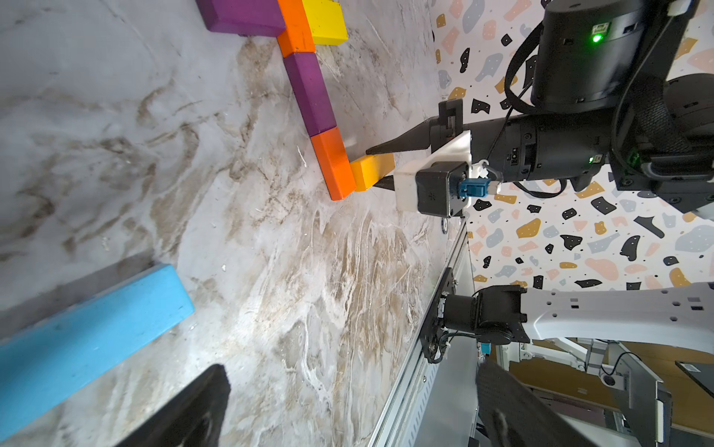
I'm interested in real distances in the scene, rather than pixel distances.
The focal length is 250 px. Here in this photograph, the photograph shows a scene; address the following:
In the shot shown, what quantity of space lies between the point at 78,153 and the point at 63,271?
1.95 inches

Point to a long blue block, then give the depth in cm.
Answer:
(89, 337), 10.5 cm

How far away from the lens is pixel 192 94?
0.15 metres

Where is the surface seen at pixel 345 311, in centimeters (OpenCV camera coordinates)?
(-0.7, 7.9, 26.6)

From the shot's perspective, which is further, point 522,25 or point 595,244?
point 595,244

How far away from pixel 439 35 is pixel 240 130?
23.44 inches

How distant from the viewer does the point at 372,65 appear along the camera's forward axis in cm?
32.5

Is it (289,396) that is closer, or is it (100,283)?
(100,283)

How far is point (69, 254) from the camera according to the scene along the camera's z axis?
4.36 inches

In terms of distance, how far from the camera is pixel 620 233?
0.58 m

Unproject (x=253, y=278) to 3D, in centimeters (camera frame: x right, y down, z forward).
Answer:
(-7.2, 3.2, 18.2)

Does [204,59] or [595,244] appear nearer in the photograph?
[204,59]

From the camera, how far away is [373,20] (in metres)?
0.33

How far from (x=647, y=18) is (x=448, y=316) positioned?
417 mm

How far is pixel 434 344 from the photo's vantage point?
448mm

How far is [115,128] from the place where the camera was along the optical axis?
124 mm

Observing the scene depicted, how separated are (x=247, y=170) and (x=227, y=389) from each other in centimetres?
13.2

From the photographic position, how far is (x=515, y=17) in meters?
0.50
